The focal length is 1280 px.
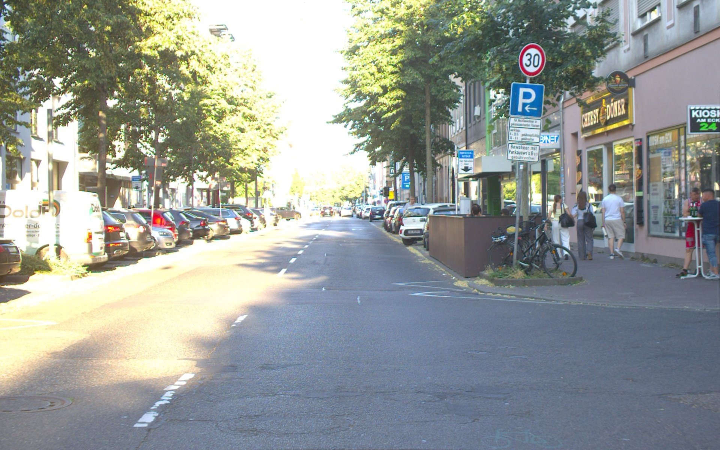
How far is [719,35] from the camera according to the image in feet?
77.8

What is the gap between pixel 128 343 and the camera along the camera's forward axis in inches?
569

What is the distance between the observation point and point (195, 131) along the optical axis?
53330 mm

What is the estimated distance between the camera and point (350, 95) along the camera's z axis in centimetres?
6515

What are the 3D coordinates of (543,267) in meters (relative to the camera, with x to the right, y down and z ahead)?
(3.39, 0.86, 23.48)

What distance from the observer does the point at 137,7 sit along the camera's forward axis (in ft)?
93.9

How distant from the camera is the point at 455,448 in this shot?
8.22m

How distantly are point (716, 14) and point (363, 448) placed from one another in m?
18.2

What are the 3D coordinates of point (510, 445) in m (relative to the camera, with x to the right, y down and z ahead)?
(0.98, 1.44, 8.29)

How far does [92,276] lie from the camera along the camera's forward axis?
1079 inches

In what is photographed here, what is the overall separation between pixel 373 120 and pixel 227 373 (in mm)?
51495

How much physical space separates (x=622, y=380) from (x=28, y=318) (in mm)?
10108

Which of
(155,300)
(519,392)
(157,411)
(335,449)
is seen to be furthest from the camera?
(155,300)

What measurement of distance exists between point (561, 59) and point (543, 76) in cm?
89

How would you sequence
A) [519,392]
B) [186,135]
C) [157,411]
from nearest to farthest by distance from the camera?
1. [157,411]
2. [519,392]
3. [186,135]

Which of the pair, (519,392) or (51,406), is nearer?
(51,406)

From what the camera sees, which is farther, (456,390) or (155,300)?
(155,300)

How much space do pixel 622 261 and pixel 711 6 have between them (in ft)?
25.4

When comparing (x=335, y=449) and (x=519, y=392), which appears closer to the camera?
(x=335, y=449)

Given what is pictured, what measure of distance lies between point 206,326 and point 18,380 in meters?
5.40

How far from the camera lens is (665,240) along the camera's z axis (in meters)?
28.1

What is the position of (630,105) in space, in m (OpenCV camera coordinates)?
(6.57, -2.75, 30.90)

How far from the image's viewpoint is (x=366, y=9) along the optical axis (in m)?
51.7
